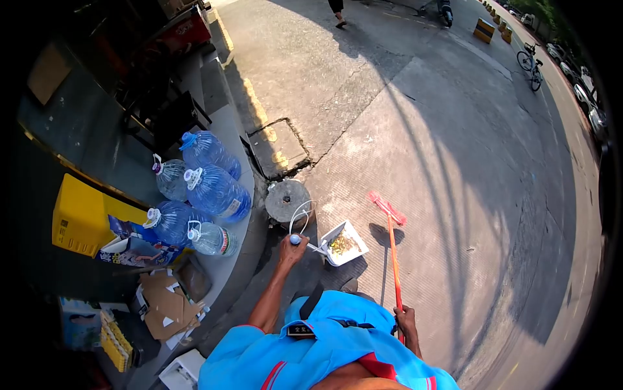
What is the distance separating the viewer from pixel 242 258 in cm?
114.1

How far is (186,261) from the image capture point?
1.04m

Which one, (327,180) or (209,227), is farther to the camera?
(327,180)

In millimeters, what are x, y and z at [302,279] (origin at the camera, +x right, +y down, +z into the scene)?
(-57, 630, 1323)

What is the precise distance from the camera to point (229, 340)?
0.24 m

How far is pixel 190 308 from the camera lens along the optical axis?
0.98 m

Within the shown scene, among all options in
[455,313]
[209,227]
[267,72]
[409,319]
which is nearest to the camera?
[409,319]

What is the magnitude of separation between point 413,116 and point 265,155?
1.44m

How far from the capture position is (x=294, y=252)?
0.57m

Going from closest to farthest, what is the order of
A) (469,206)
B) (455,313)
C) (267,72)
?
1. (455,313)
2. (469,206)
3. (267,72)

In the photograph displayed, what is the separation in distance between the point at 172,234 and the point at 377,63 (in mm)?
2582

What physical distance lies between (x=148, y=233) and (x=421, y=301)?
1.78m

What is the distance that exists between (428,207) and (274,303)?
138.4cm

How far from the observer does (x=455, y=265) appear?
3.778 ft

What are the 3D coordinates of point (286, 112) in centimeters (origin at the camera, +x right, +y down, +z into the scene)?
(-23.5, -75.3, 181.4)

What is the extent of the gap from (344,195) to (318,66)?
1.58 metres

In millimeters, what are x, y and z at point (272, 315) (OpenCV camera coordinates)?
(-98, 319, 434)

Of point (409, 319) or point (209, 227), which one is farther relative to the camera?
point (209, 227)

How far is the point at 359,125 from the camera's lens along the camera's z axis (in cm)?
171.6

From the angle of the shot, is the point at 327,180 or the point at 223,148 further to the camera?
the point at 327,180

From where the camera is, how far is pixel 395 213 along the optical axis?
1.27 metres

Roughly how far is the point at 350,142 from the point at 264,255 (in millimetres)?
1178

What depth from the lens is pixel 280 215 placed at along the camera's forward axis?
1161 mm
